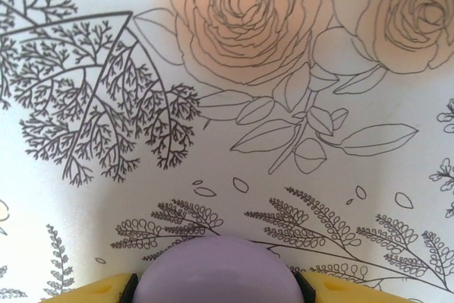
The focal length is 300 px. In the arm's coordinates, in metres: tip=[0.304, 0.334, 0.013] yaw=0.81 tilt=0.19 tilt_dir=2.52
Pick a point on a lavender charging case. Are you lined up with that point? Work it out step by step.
Lavender charging case: at (219, 296)
Where the gripper would land: (217, 287)
Offset right in the picture ≈ 0.001 m
Offset up in the picture ≈ 0.008 m (measured parallel to the ground, though from here the point appears below the landing spot)
Picture right, in the arm's axes = (cos(yaw), sin(yaw)) = (cos(0.81), sin(0.81)) = (0.689, 0.724)
Picture up, in the arm's axes = (-sin(yaw), cos(yaw)) = (-0.724, 0.689)
Move = offset right * picture right + offset up * picture up = 0.001 * (0.689, 0.724) + 0.008 * (-0.724, 0.689) = (-0.005, 0.006) m
Target = tip + move = (0.304, 0.334) + (-0.005, 0.006) = (0.299, 0.340) m
Distance to move = sqrt((-0.005)^2 + 0.006^2) = 0.008 m
Lined up (within 0.02 m)? 0.008 < 0.02, so yes
